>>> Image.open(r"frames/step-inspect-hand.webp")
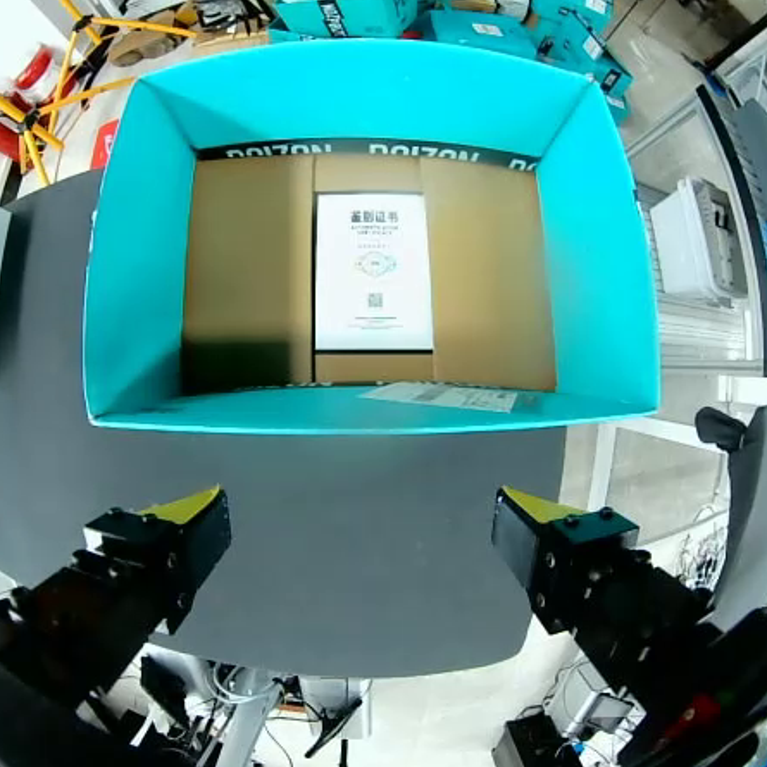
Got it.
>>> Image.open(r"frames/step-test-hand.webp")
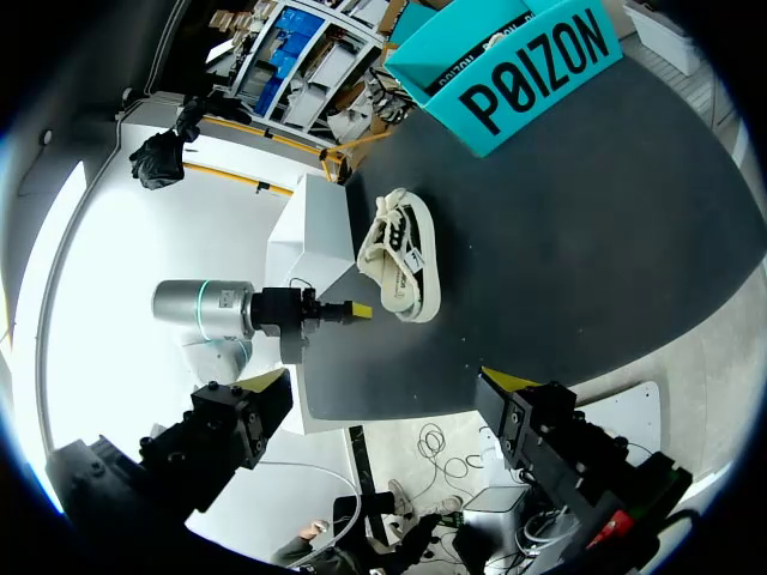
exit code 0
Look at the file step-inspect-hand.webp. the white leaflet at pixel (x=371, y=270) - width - 11.2 cm
